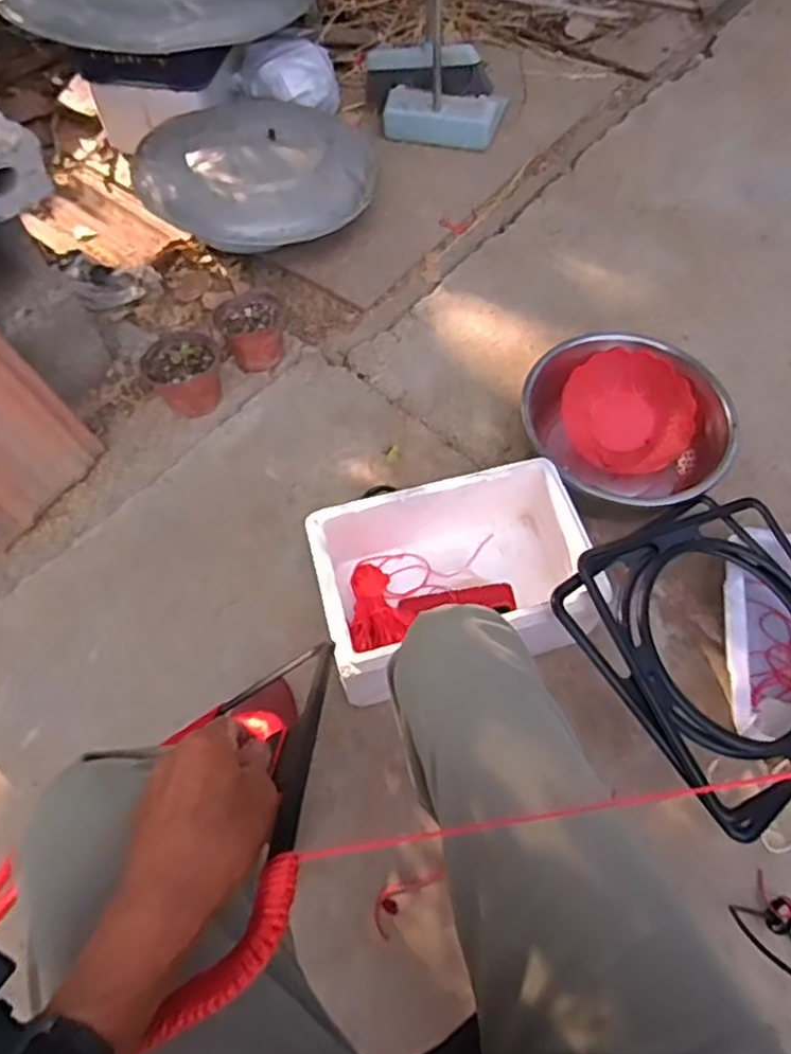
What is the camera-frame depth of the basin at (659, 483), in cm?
107.8
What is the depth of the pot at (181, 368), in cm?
115.8
